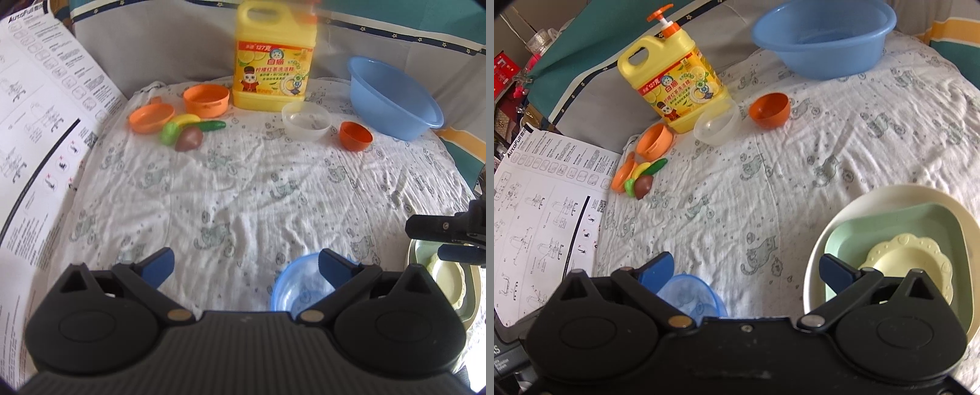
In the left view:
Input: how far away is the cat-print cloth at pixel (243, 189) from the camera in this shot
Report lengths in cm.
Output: 31.0
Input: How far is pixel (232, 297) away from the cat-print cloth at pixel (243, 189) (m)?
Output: 0.148
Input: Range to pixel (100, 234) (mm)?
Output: 254
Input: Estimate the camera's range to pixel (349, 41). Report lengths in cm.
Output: 44.7
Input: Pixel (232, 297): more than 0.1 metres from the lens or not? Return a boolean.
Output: True
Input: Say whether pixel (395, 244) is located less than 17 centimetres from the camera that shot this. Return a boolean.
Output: False
